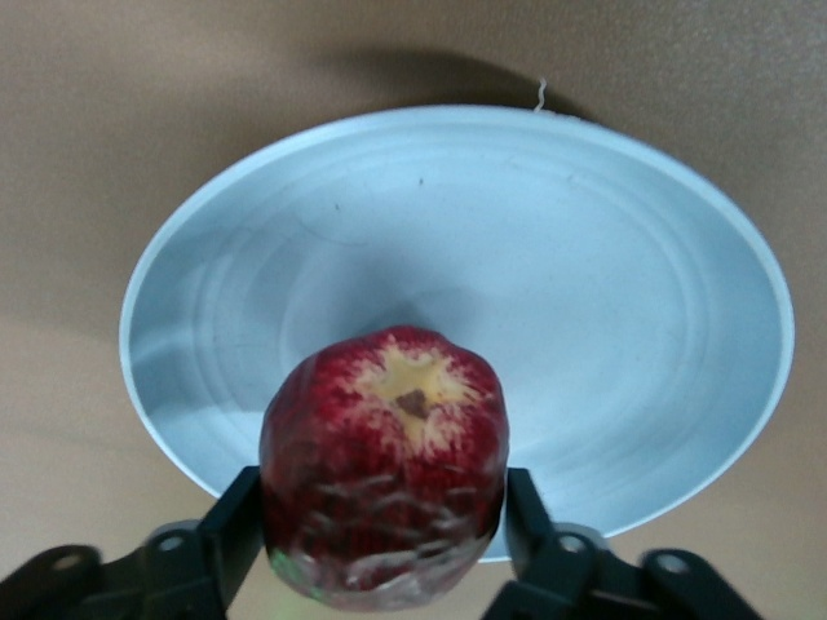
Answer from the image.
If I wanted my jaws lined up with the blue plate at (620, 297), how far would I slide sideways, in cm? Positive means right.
+7.2
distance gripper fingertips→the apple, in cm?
6.0
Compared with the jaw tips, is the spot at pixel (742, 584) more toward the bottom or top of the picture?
bottom
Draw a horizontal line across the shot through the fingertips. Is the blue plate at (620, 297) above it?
yes
